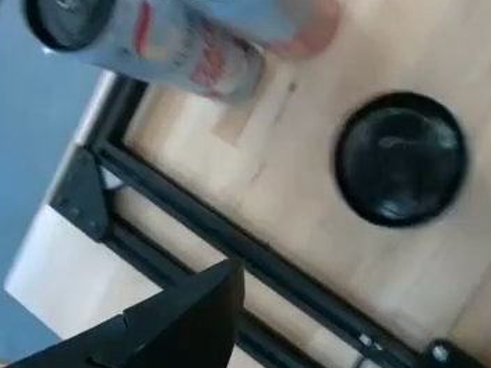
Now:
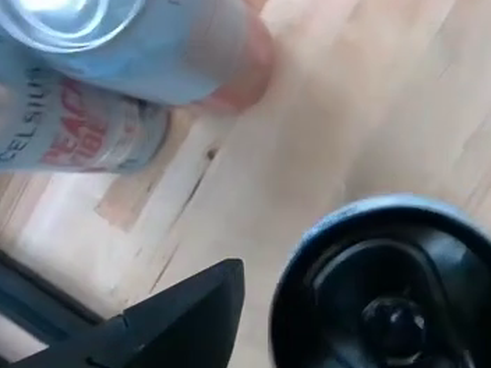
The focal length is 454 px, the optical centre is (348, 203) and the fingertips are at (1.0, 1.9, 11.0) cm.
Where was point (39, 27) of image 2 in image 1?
out of view
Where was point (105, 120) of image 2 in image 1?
[225, 55]
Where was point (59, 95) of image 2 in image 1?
[202, 34]
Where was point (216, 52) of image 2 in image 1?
[298, 3]
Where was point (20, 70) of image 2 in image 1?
[183, 15]
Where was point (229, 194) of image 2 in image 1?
[304, 117]
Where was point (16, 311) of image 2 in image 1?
[161, 201]
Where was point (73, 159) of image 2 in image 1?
[206, 80]
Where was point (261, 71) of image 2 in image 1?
[329, 24]
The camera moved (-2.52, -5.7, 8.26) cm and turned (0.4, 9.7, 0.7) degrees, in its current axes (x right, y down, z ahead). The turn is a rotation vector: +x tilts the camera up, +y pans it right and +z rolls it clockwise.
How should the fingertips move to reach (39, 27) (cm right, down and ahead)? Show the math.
In image 1: out of view, so can't triangulate
Depth by eye ≈ 12.7 cm
Right of the camera ≈ -8.8 cm
Down from the camera ≈ -5.0 cm
Offset = (right, down, depth) - fingertips = (-8.8, -5.0, 12.7) - (1.0, 1.9, 11.0) = (-9.8, -6.9, 1.7) cm
Is that point where the fingertips would close? no
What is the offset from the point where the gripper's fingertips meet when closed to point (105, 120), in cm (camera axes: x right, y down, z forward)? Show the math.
In image 1: (225, 55)
Lens distortion: small
With the camera's turn undone = (225, 55) rotated by (-0.4, -9.7, -0.7) degrees = (136, 51)
Shift in y = 51 - 120 = -69 px
Pixels from centre = 51 - 203 = -152 px
Depth = (focal length · move down - pixels from centre · move ahead) / shift = (454 · (-5.7) - (-152) · 8.26) / (-69) = (-2587.8 - (-1255.52)) / (-69) = -1332.28 / (-69) = 19.3 cm
Right of the camera ≈ -10.5 cm
Down from the camera ≈ -3.6 cm
Offset = (right, down, depth) - fingertips = (-10.5, -3.6, 19.3) - (1.0, 1.9, 11.0) = (-11.5, -5.5, 8.3) cm
Is that point where the fingertips would close? no
